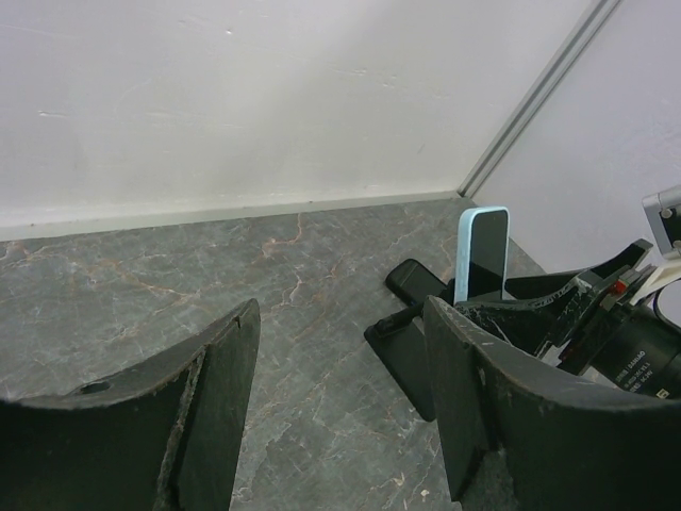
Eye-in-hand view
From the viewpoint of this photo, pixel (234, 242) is 470 millimeters away.
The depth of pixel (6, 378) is 284 millimeters.
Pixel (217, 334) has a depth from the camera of 106 millimeters.
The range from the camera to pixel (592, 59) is 681 millimeters.
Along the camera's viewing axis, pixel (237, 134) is 460 millimeters out.
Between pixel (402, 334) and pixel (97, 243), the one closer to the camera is pixel (97, 243).
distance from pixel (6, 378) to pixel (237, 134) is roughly 303 millimeters
